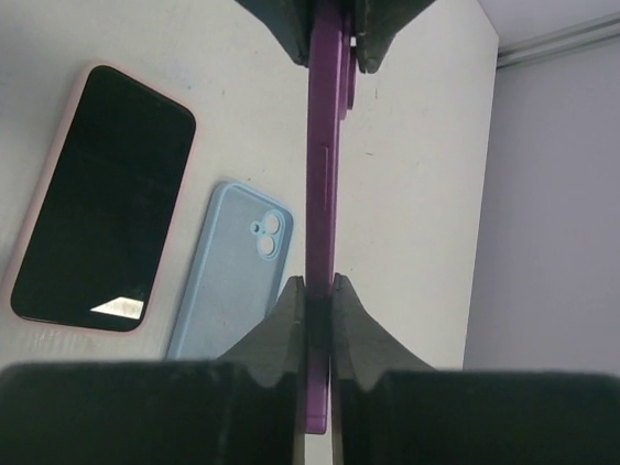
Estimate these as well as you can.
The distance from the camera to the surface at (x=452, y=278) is 57.1 cm.
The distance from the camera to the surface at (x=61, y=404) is 3.3 cm.
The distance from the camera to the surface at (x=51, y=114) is 23.6 cm.
